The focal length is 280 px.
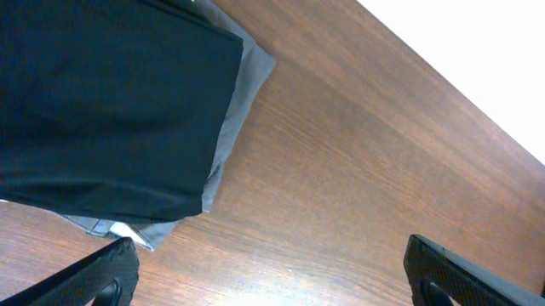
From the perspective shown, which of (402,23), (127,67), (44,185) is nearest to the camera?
(44,185)

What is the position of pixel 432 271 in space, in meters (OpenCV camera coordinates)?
(0.046, 0.034, 0.080)

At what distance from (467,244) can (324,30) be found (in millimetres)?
510

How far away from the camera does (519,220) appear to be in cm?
62.7

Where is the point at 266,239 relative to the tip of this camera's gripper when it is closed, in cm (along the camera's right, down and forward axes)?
(-0.8, 8.6, 28.9)

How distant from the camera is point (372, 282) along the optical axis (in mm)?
460

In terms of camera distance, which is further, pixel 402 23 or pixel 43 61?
pixel 402 23

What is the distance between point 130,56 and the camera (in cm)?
22.7

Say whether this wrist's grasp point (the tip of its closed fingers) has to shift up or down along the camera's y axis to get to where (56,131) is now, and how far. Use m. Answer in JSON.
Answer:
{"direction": "up", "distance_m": 0.050}

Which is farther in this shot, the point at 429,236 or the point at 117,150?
the point at 429,236

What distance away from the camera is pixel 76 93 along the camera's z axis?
20.8 cm

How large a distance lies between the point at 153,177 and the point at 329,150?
0.881ft

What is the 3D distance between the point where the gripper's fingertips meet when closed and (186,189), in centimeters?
18.1

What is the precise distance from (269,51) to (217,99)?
149 mm

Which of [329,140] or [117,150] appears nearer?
[117,150]

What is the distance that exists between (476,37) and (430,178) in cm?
24.4

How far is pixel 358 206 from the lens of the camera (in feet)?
1.46

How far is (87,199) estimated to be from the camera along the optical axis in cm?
20.9

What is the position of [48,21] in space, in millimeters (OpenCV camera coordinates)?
(-163, -96, 199)

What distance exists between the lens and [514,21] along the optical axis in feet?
1.21

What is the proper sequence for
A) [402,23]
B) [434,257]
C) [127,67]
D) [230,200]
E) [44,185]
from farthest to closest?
[402,23] → [230,200] → [127,67] → [44,185] → [434,257]

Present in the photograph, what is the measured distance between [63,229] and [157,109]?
18.1cm

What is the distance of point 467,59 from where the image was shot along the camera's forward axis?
461 millimetres

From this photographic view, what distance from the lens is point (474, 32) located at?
0.41m

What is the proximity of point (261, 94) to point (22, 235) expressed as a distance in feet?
1.01

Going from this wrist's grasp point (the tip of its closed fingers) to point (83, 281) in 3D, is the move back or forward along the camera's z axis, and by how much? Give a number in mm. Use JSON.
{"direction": "back", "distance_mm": 27}

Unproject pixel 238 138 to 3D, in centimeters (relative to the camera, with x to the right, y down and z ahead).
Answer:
(-4.6, -1.9, 36.8)
